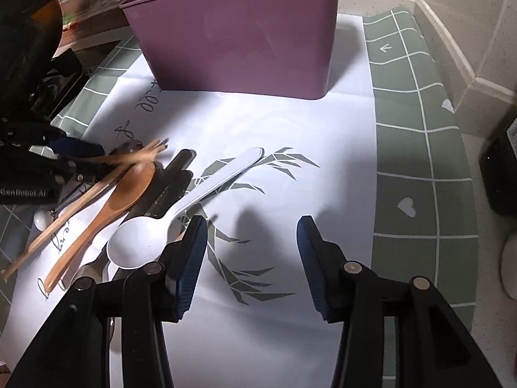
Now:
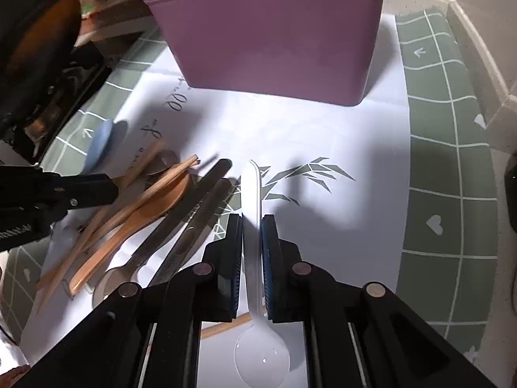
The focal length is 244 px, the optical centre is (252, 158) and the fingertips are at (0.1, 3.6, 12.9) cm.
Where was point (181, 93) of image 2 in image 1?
[153, 95]
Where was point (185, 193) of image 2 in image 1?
[151, 186]
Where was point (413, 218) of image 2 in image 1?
[383, 202]
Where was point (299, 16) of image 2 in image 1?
[260, 12]
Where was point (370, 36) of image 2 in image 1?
[328, 28]
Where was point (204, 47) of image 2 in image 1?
[174, 49]
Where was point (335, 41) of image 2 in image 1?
[294, 34]
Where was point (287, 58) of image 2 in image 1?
[251, 55]
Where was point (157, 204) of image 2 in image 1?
[125, 197]
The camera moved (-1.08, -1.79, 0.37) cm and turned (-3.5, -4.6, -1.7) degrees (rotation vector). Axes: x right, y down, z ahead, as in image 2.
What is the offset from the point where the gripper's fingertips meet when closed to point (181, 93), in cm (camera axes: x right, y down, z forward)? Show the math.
In image 1: (153, 95)
Lens distortion: too large to triangulate
Estimated depth: about 24.3 cm
Right of the camera: about -7.5 cm
Down from the camera: about -6.9 cm
Offset = (right, down, depth) - fingertips = (-7.5, -6.9, 24.3) - (0.1, 3.6, 12.9) = (-7.6, -10.5, 11.4) cm
Would closing now pinch that exact spot? no
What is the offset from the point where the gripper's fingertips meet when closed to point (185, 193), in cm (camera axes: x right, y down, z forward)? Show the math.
In image 1: (151, 186)
Lens distortion: small
With the camera's turn undone = (151, 186) rotated by (3.5, 4.6, 1.7) degrees = (173, 168)
Shift in y = 168 - 193 = -25 px
Pixels from centre = 168 - 158 = 10 px
Depth = (focal length * move down - pixels from centre * move ahead) / shift = (244 * (-1.79) - 10 * 0.37) / (-25) = (-436.76 - 3.7) / (-25) = -440.46 / (-25) = 17.6 cm
Right of the camera = (x - centre x) * depth / focal length = (185 - 252) * 17.6 / 244 = -4.8 cm
Down from the camera = (y - centre y) * depth / focal length = (193 - 158) * 17.6 / 244 = 2.5 cm
Offset = (right, down, depth) - fingertips = (-4.8, 2.5, 17.6) - (0.1, 3.6, 12.9) = (-4.9, -1.1, 4.7) cm
Would closing now pinch that exact spot? no
